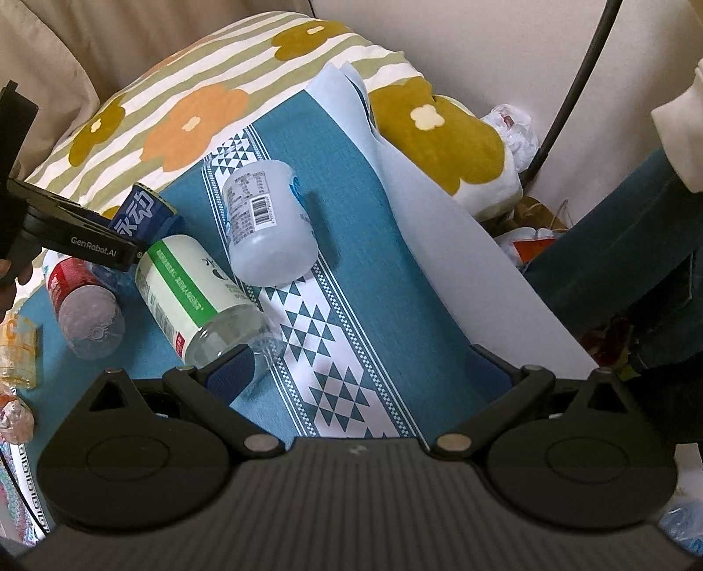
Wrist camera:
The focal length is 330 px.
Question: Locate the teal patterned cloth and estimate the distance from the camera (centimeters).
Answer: [343, 246], 24.5 cm

